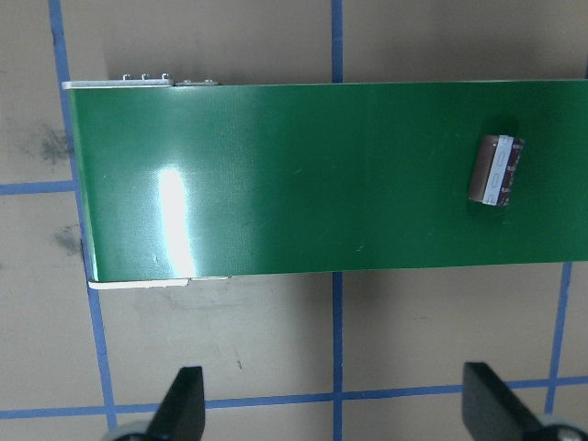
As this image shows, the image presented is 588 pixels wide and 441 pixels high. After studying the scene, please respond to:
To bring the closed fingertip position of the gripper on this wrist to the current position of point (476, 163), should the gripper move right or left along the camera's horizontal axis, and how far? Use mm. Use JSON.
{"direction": "right", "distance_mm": 135}

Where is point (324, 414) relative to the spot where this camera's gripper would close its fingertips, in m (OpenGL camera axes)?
(0.017, -0.155, -0.303)

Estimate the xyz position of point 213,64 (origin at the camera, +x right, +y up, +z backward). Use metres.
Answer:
(-0.075, 0.139, -0.380)

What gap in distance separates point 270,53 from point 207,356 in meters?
0.30

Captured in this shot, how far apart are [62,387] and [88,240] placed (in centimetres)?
20.0

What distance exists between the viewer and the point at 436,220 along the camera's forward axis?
0.36m

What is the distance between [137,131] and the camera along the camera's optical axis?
325 millimetres

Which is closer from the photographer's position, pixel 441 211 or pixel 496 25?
pixel 441 211

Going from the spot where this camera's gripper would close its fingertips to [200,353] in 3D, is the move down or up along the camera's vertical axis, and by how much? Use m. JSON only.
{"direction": "down", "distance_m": 0.080}

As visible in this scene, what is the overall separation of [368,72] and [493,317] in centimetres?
28.6

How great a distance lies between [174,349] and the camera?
43.6cm

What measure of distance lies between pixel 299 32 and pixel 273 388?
0.35 meters

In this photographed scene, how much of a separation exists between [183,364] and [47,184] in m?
0.22

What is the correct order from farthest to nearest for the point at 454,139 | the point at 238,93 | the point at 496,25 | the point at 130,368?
the point at 130,368 > the point at 496,25 > the point at 454,139 > the point at 238,93

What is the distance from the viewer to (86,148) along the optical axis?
0.32m

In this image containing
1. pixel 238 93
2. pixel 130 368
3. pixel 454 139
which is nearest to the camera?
pixel 238 93

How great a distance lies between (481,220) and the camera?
36.1cm

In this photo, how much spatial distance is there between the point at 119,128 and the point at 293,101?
13.4 centimetres

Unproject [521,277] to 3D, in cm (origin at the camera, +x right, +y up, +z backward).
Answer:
(23.3, -6.0, -44.3)

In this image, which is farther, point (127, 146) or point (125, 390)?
point (125, 390)

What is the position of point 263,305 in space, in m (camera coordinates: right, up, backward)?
(-0.035, -0.087, -0.432)

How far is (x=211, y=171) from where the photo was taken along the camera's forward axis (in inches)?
13.24

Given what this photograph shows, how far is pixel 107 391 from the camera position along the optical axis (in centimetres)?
44.2

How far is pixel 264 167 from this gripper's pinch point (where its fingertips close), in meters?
0.21

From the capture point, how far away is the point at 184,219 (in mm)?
342

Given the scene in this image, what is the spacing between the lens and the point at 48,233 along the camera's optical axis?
403mm

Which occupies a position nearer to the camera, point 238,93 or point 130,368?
point 238,93
